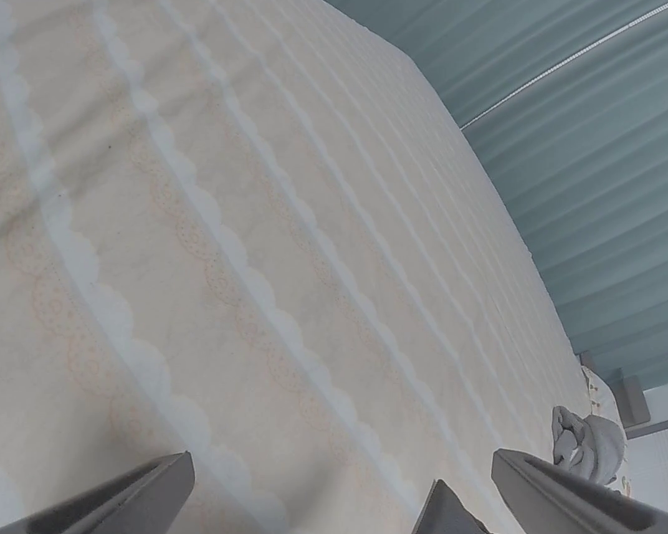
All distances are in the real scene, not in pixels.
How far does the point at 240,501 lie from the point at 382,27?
184.4 centimetres

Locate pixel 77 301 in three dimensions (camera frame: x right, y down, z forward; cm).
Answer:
(-10.6, 1.2, 11.2)

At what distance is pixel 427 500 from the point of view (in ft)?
0.639

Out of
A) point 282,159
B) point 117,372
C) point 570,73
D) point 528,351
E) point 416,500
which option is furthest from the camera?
point 570,73

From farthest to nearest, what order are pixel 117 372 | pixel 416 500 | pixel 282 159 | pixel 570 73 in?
pixel 570 73, pixel 282 159, pixel 416 500, pixel 117 372

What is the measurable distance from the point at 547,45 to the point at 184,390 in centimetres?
168.7

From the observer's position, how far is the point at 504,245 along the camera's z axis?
2.470ft

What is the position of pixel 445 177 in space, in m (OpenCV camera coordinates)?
(0.208, -0.171, 0.585)

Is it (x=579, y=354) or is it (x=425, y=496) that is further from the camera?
(x=579, y=354)

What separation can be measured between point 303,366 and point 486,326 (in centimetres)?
33.1

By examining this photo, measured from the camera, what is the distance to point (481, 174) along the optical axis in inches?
40.33

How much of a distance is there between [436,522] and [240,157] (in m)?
0.290

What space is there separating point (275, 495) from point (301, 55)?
0.459 m

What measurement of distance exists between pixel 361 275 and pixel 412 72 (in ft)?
3.401

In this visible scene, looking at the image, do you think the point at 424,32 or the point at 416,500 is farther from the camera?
the point at 424,32

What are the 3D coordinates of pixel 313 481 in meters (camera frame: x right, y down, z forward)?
(-0.011, 0.112, 0.147)

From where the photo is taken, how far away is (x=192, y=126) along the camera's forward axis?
0.201 m

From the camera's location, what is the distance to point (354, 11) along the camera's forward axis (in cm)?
143.7

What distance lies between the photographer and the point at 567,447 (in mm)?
441

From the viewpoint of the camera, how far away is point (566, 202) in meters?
1.241

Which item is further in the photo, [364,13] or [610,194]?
[364,13]

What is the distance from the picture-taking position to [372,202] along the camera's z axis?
32.7cm

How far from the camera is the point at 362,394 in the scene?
20.1 cm
